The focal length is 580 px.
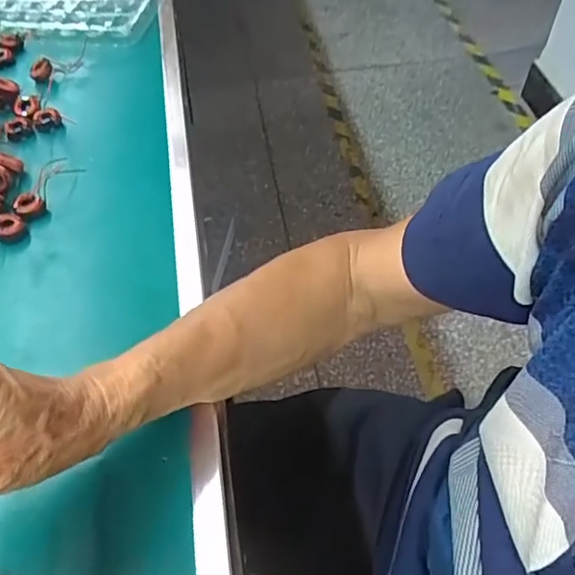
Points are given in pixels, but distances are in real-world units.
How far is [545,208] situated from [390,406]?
311 millimetres

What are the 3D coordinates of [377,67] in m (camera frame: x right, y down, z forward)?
(0.282, -0.698, 1.851)

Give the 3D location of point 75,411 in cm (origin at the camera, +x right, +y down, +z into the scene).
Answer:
(-11.1, 6.5, 29.2)

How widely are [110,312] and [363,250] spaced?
8.53 inches

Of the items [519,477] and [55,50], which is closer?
[519,477]

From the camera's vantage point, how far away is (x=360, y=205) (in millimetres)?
1501

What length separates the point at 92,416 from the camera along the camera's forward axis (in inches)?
11.77

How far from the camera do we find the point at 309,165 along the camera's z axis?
1.61m

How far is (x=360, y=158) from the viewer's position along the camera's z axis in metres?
1.61

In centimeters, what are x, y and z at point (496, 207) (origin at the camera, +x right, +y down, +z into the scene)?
(10.4, -4.0, 29.8)

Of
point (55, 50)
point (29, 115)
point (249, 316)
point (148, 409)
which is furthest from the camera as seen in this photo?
point (55, 50)

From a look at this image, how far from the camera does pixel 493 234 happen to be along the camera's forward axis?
0.30m

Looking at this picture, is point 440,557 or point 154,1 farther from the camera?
point 154,1

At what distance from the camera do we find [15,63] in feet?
2.14

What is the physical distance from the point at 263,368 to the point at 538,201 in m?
0.20

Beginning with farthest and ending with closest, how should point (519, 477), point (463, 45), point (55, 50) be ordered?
point (463, 45), point (55, 50), point (519, 477)

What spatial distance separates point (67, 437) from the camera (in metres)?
0.28

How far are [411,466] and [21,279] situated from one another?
13.93 inches

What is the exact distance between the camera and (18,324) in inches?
16.75

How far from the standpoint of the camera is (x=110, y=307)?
473 millimetres

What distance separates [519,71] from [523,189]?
1771 millimetres

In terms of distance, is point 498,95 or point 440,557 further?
point 498,95

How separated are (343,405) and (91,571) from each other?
0.886 ft
